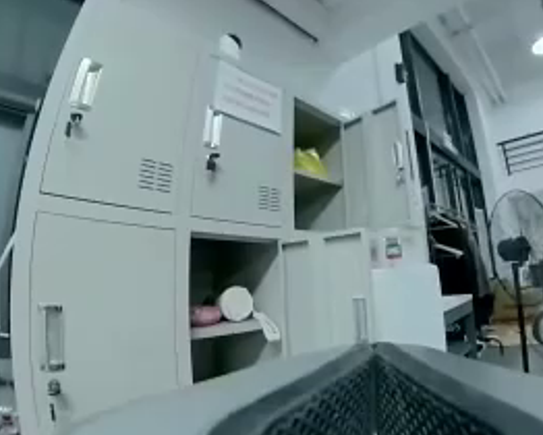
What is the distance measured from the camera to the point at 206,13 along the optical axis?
1.37 metres

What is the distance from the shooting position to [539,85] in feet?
14.97

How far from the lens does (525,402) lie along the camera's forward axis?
5.0cm

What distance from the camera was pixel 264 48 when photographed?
1.57 metres

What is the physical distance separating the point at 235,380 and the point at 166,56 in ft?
2.59

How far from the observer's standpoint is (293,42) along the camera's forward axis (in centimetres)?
172.4

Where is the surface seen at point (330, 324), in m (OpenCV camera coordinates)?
(0.130, 0.254, 0.720)

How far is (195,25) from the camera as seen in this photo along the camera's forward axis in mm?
1330

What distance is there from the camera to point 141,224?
2.091ft

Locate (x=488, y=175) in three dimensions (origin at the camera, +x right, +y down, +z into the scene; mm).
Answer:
(3883, -755, 4750)

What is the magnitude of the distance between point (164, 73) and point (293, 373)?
766mm

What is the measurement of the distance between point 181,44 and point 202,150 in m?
0.28

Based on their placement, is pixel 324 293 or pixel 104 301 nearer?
pixel 104 301

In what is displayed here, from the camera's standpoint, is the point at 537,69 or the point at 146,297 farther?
the point at 537,69

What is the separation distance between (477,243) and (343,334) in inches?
86.16

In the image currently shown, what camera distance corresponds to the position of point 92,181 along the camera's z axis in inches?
23.15

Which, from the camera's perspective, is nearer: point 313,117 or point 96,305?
point 96,305

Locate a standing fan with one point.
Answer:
[525,237]
